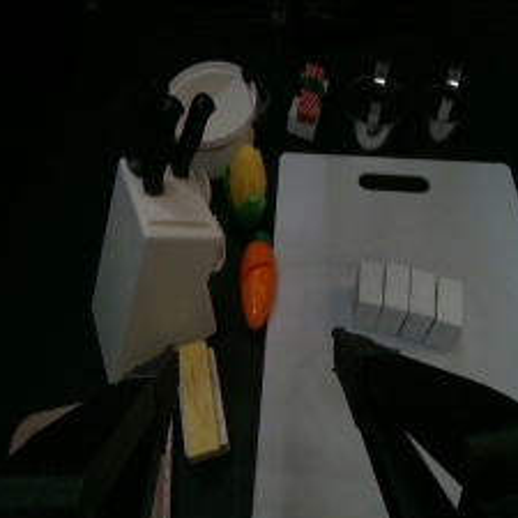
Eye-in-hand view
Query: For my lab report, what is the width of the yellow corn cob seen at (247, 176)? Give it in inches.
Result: 1.7 inches
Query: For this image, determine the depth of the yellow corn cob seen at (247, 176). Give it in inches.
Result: 14.5 inches
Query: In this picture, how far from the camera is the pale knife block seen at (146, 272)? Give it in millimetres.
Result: 262 millimetres
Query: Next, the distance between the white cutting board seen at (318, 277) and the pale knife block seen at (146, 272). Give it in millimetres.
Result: 184 millimetres
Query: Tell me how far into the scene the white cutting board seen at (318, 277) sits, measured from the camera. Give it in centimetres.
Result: 37.3 centimetres
